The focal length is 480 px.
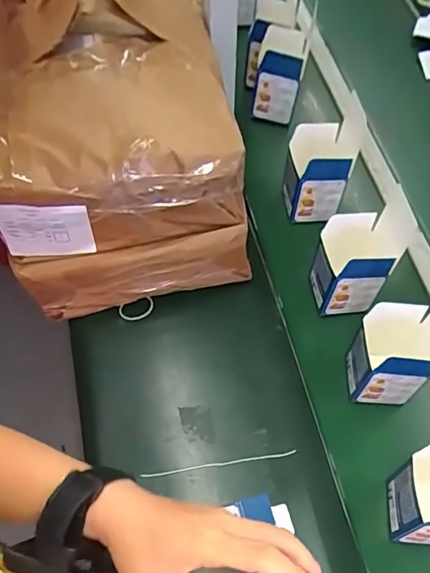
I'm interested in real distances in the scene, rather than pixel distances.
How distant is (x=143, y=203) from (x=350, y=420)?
403mm

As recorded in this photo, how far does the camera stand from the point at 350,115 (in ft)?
2.63

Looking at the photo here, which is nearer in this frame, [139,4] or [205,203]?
[205,203]

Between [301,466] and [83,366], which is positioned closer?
[301,466]

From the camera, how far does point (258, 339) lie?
733mm

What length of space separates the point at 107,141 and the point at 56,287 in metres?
0.20

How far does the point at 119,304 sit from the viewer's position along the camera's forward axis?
0.72 metres

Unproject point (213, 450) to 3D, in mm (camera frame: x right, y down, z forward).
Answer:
(-3, 222, 609)

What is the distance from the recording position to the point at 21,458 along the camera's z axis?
13.15 inches

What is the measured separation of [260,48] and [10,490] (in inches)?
34.14

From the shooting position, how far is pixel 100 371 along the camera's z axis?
72.9 centimetres

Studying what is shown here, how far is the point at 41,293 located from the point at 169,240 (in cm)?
18.9

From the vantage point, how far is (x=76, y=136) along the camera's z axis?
0.62 metres

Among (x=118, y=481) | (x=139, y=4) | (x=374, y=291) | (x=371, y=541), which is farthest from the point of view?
(x=139, y=4)

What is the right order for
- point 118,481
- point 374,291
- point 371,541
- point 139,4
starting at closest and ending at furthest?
point 118,481, point 371,541, point 374,291, point 139,4

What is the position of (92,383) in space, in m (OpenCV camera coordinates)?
(-0.185, 0.153, 0.723)

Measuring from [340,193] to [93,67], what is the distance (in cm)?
39.1

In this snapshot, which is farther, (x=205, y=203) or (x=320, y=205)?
(x=320, y=205)

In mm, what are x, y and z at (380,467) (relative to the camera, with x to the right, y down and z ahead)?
(233, 257, 625)

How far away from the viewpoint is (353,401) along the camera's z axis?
65.6 cm

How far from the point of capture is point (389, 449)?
2.069ft

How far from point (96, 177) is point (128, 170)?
37mm

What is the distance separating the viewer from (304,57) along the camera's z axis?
3.073 ft
